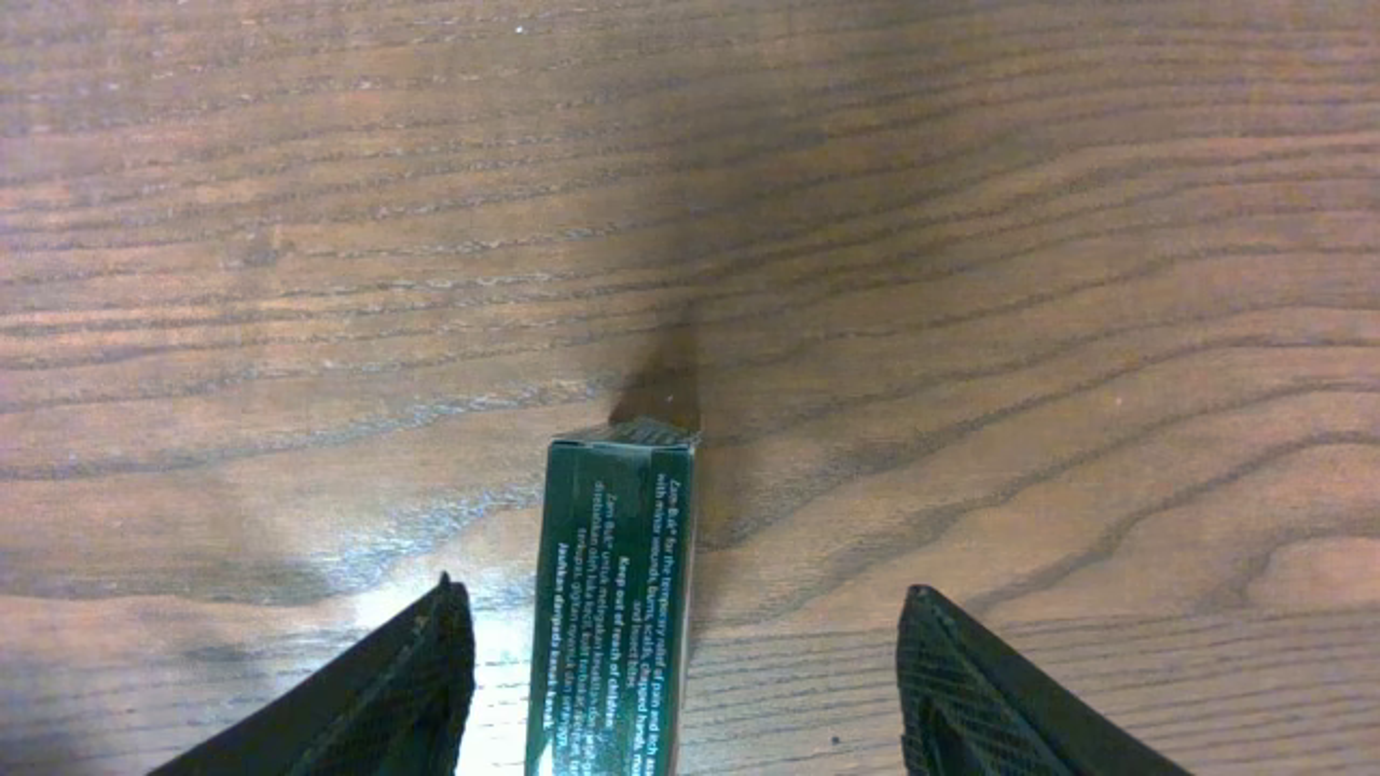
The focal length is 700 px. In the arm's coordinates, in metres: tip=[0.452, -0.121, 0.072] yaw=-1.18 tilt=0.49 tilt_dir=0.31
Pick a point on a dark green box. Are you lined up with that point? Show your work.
Dark green box: at (615, 557)
Where the gripper would land: (678, 611)
Offset right in the picture ≈ -0.010 m
Offset up in the picture ≈ 0.010 m
Picture right, in the arm's axes = (cos(yaw), sin(yaw)) = (cos(-1.18), sin(-1.18)) = (0.381, -0.925)
Picture up, in the arm's axes = (-sin(yaw), cos(yaw)) = (0.925, 0.381)
Move = offset right · picture right + offset up · picture up = -0.010 · (0.381, -0.925) + 0.010 · (0.925, 0.381) = (0.005, 0.013) m
New position = tip + move = (0.452, -0.121) + (0.005, 0.013) = (0.457, -0.108) m
Length of the move = √(0.005² + 0.013²) = 0.014 m
Lined up (within 0.02 m)? 0.014 < 0.02, so yes
